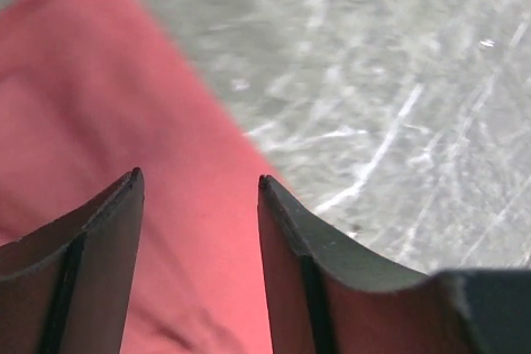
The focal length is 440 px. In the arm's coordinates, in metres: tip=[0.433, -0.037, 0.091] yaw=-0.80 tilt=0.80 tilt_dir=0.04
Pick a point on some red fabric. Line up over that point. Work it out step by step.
Red fabric: at (70, 93)
Spot straight below the gripper: (114, 125)
Offset right in the picture ~ -0.020 m
Offset up in the picture ~ 0.018 m
Picture right, in the arm's axes = (cos(yaw), sin(yaw)) = (cos(-0.80), sin(-0.80)) = (0.697, -0.717)
Picture up, in the arm's axes = (-sin(yaw), cos(yaw)) = (0.717, 0.697)
Move = offset right * picture right + offset up * picture up = -0.020 * (0.697, -0.717) + 0.018 * (0.717, 0.697) = (-0.001, 0.027) m
Goal = tip + move = (0.433, -0.037) + (-0.001, 0.027) = (0.432, -0.010) m
Distance to move = sqrt((-0.001)**2 + 0.027**2) = 0.027 m
Lined up before the move (within 0.02 m)? 0.027 >= 0.02, so no
